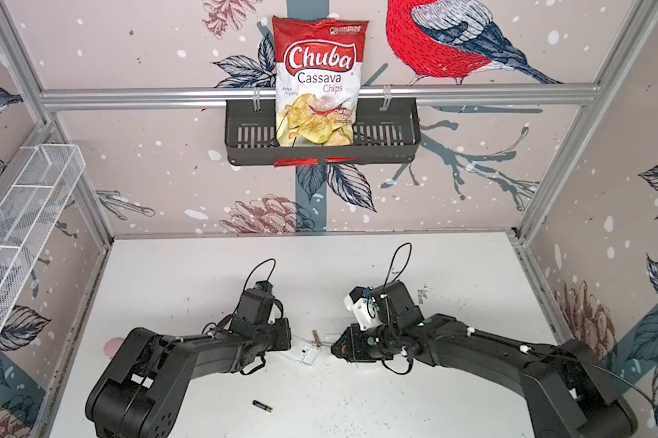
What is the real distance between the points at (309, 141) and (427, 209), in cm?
48.7
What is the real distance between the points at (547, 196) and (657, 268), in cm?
39.8
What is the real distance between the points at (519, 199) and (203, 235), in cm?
89.0
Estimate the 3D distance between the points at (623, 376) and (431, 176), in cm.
61.6
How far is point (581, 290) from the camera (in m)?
1.028
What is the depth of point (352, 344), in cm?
81.7
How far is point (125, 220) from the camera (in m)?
1.241
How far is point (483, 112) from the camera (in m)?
1.015
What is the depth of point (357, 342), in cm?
82.7
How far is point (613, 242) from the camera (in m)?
0.926
